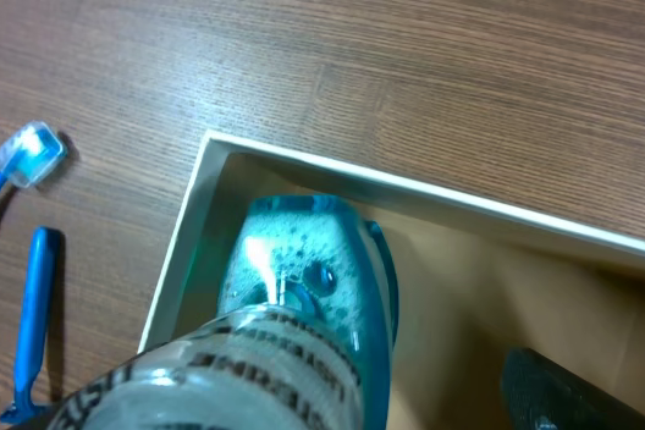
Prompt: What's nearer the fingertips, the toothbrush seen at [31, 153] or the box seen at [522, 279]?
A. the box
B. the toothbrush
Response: A

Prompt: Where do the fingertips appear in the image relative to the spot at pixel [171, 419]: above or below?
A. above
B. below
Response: A

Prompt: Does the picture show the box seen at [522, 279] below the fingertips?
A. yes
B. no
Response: B

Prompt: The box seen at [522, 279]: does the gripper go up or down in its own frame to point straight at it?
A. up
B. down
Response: B

